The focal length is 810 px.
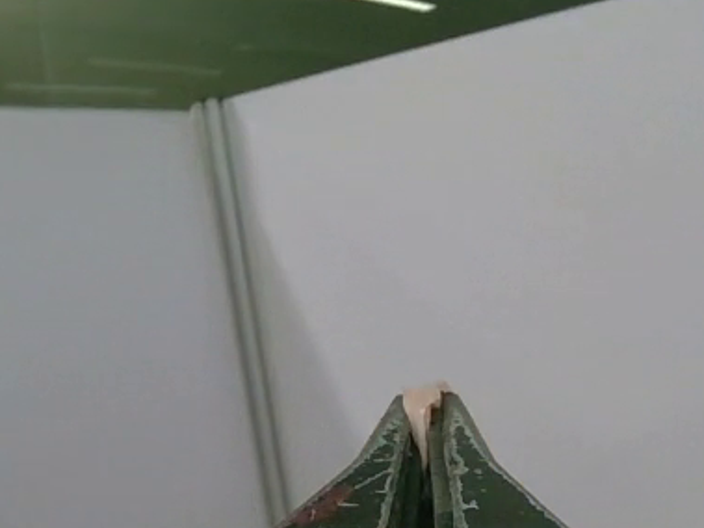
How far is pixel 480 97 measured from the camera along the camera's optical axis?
78.2 centimetres

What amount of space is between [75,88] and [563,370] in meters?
2.115

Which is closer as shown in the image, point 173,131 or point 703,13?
point 703,13

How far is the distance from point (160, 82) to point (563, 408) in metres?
1.873

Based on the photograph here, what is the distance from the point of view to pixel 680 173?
0.656 metres

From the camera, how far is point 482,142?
0.786 metres

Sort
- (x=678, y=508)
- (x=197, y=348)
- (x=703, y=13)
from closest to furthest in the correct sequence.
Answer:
(x=703, y=13) → (x=678, y=508) → (x=197, y=348)

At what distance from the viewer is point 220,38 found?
87.99 inches

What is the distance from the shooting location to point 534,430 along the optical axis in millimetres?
784

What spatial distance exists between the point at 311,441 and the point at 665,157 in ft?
1.832

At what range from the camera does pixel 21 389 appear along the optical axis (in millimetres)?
863

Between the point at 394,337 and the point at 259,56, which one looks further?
the point at 259,56

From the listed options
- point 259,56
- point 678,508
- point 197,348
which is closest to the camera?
point 678,508

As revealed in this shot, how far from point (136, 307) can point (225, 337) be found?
0.397 ft

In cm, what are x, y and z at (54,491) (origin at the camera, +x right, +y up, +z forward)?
(-30.8, -23.9, 86.8)

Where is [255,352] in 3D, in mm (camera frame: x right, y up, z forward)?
(-118, -112, 1028)

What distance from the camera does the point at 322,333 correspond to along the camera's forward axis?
3.164 ft

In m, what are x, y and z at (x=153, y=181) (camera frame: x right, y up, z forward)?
(-0.228, 0.095, 0.978)

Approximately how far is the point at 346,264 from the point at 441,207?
0.493ft

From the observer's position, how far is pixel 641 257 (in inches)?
27.05

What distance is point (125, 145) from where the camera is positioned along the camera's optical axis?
3.156 ft

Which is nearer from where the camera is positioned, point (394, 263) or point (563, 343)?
point (563, 343)

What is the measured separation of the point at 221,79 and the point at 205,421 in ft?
4.686
